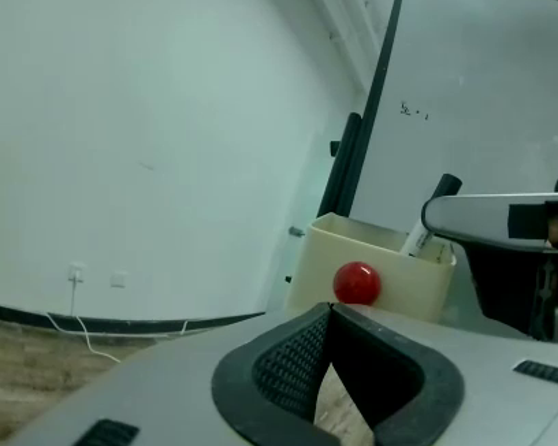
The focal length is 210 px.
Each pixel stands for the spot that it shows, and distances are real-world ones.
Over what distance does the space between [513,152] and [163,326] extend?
1.889 meters

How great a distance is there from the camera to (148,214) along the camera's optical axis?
1234mm

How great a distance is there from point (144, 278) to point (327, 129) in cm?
226.7

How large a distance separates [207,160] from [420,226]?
148.6cm

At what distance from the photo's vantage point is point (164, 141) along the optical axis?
1.194 metres

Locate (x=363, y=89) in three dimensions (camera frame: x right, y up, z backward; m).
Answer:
(1.117, 1.900, -2.393)

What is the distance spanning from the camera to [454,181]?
11.0cm

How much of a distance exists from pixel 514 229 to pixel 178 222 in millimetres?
1528

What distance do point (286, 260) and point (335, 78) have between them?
7.509ft

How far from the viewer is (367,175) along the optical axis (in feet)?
0.827

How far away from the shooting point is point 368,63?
2.156m

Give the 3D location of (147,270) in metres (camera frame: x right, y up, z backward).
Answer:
(-0.860, -0.308, -1.284)

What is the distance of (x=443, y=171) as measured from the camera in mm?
197

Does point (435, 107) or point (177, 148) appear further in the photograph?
point (177, 148)

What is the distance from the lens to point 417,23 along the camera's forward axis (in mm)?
251

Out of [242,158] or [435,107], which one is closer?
[435,107]

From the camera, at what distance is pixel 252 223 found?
1782mm

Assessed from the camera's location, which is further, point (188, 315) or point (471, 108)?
point (188, 315)

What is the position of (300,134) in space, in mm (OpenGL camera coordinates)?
(190, 888, -1960)

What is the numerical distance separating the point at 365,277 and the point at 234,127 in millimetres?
1610

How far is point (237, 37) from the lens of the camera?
1255 millimetres

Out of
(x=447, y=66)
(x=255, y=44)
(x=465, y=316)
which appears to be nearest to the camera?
(x=465, y=316)

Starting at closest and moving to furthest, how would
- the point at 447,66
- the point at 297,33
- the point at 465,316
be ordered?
the point at 465,316, the point at 447,66, the point at 297,33
